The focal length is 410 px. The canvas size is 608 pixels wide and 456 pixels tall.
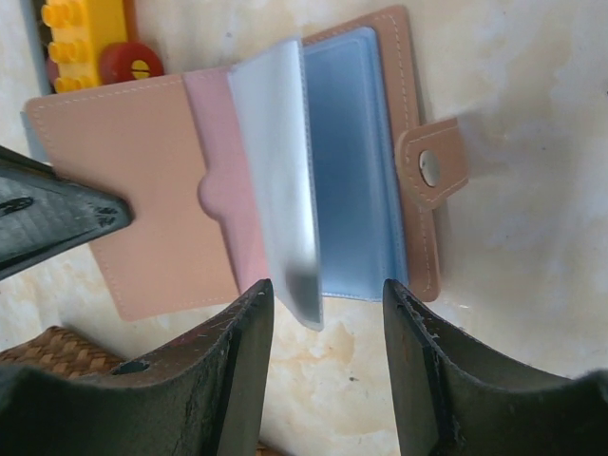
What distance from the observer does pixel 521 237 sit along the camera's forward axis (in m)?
0.131

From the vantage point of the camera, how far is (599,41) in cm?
10.7

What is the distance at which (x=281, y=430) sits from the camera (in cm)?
22.8

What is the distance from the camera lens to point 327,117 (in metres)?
0.153

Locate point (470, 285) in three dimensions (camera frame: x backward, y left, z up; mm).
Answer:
(-146, -61, -21)

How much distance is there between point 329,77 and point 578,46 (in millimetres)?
79

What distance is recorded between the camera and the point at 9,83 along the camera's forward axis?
31.2 cm

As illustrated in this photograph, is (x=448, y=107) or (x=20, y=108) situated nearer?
(x=448, y=107)

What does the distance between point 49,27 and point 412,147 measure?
21.6 centimetres

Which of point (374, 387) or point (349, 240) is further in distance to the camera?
point (374, 387)

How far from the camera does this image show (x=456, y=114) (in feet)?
0.442

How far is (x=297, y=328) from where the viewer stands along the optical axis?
0.663ft

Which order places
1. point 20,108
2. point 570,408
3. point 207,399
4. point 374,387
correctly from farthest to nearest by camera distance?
point 20,108 > point 374,387 > point 207,399 > point 570,408

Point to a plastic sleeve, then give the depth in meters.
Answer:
(273, 161), 0.146 meters

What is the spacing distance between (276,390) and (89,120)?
0.158 metres

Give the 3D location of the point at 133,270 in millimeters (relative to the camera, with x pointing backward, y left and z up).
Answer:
(-193, 77, -19)

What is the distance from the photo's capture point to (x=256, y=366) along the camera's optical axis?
0.111 m

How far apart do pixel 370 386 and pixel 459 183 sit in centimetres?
10.2
